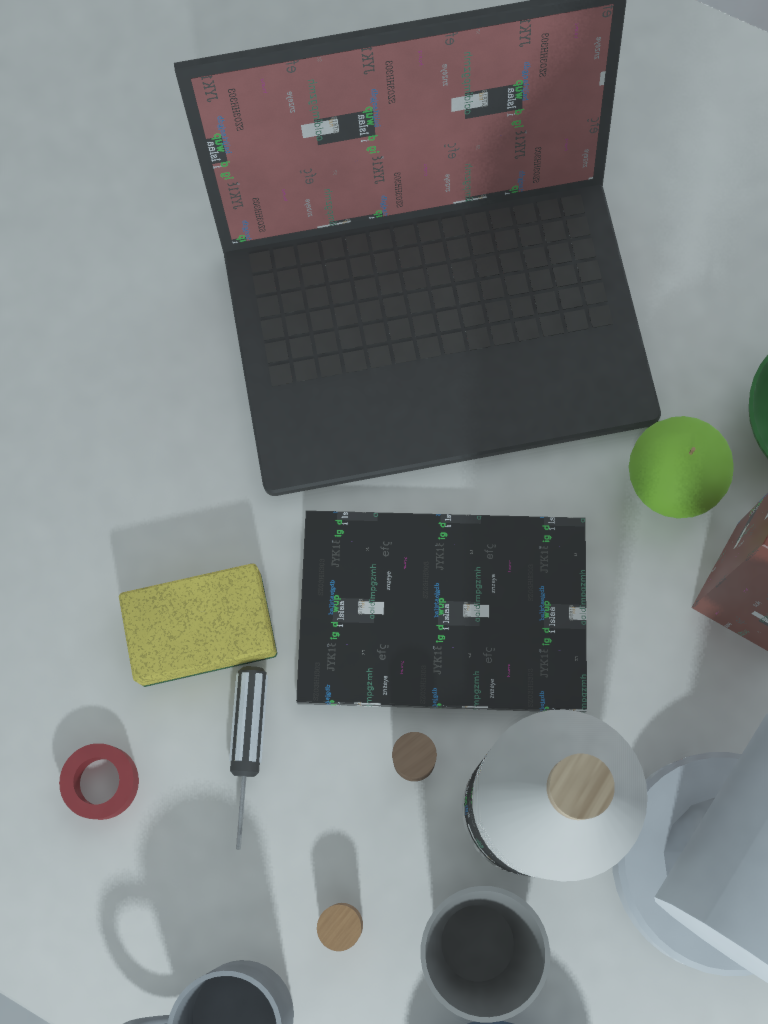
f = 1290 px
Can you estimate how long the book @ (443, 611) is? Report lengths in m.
0.20 meters

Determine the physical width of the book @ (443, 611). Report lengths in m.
0.14 meters

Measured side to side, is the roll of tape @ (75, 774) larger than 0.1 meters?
no

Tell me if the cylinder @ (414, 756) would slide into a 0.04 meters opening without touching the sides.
yes

